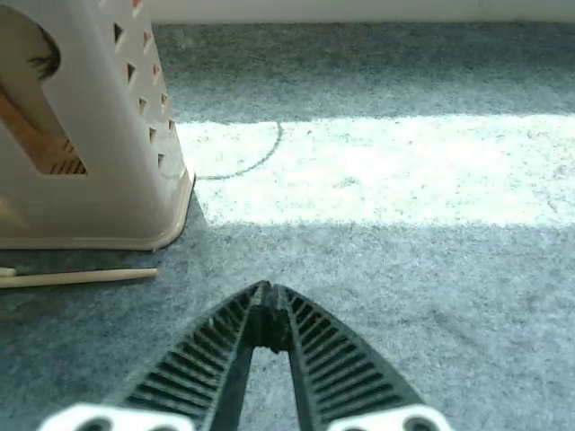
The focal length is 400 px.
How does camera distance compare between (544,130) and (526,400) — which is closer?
(526,400)

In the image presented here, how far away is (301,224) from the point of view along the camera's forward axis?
236 mm

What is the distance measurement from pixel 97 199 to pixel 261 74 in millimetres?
192

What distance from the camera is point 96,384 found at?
177mm

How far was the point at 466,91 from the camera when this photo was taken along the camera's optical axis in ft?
1.07

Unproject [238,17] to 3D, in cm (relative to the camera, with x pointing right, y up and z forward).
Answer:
(-5.7, 19.0, 38.9)

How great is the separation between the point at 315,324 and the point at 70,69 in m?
0.12

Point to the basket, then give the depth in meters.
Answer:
(81,135), 0.162 meters

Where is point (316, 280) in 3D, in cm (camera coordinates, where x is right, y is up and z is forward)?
(1.0, -3.4, 21.3)

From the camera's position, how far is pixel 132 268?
0.707 feet

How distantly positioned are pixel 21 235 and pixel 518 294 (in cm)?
26.3

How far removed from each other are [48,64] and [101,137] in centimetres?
3.2

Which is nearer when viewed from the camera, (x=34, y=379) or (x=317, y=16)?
(x=34, y=379)

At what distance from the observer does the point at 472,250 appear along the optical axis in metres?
0.23

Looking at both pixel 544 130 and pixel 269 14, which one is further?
pixel 269 14

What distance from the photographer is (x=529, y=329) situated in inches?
7.79

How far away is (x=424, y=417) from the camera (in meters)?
0.07

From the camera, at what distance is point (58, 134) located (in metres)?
0.17
